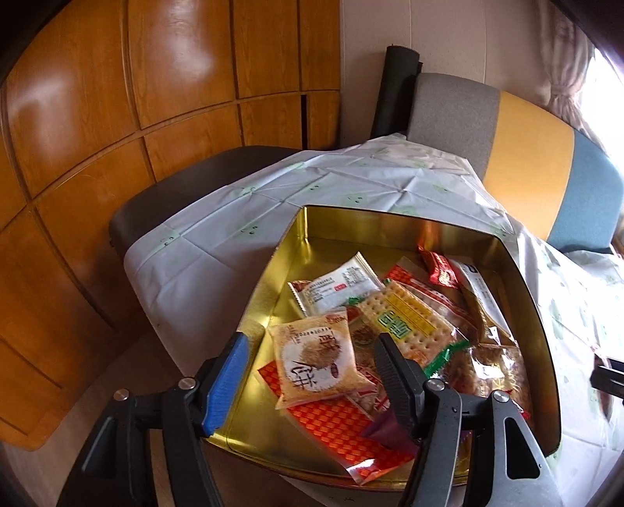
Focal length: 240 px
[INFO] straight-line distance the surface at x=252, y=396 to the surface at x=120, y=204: 67 cm
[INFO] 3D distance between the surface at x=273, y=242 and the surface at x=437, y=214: 28 cm
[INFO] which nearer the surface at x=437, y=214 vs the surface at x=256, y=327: The surface at x=256, y=327
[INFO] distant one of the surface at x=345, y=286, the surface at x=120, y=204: The surface at x=120, y=204
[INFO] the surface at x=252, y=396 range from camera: 17 cm
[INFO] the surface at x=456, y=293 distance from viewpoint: 23 cm
